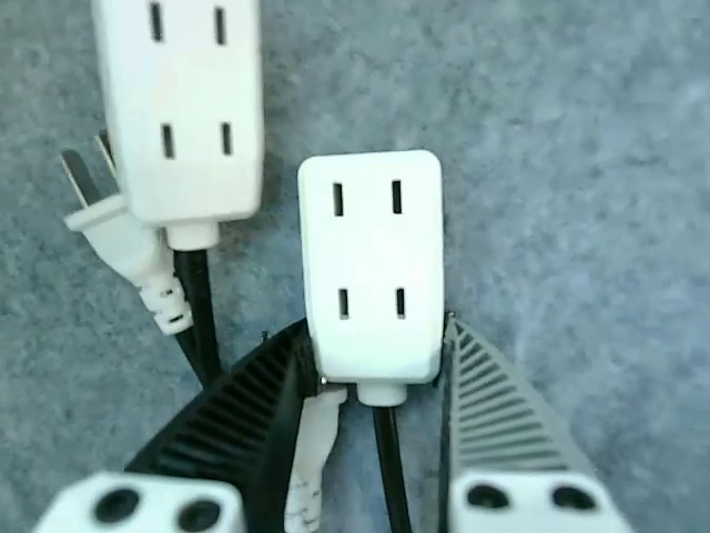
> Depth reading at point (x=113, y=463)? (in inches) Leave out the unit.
5.3
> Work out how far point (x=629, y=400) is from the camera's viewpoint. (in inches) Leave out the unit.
4.3
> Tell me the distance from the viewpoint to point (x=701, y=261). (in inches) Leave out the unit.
4.0
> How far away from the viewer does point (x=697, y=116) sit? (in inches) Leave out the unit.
3.7
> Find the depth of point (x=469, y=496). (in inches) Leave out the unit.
2.9
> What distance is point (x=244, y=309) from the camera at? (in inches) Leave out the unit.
4.7
